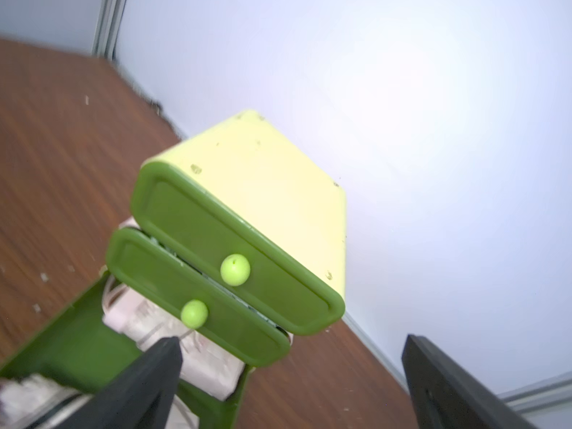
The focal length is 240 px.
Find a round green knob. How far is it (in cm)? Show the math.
Position in the image: (234, 269)
Edges: (224, 281), (246, 259)
Size in pixels = √((246 - 224)² + (281 - 259)²) = 31 px
Physical size ≈ 2.5 cm
Distance from the camera = focal length × physical size / size in pixels = 240 × 2.5 / 31 = 19.4 cm
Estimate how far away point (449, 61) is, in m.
0.374
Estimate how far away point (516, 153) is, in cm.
37.3
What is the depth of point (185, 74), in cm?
56.6
